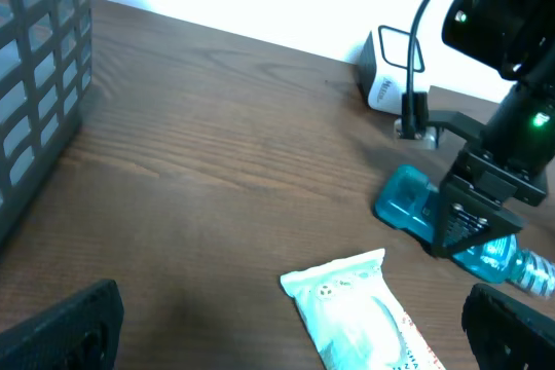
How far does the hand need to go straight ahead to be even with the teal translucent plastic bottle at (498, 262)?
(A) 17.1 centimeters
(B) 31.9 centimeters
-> A
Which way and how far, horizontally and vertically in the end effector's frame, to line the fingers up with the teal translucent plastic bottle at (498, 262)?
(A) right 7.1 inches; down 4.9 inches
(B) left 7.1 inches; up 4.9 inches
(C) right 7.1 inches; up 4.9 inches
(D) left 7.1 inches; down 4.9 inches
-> A
